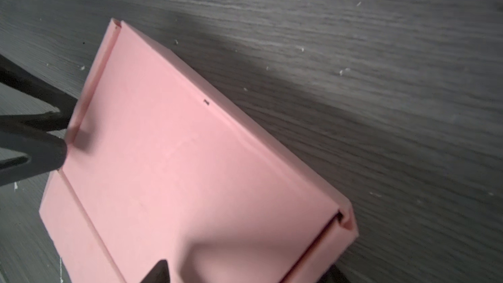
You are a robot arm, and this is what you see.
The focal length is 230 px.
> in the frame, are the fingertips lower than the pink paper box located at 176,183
yes
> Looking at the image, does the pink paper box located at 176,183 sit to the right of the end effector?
no
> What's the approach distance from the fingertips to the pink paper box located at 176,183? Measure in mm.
24 millimeters
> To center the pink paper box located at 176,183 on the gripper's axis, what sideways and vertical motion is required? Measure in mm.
left 30 millimeters, then up 24 millimeters
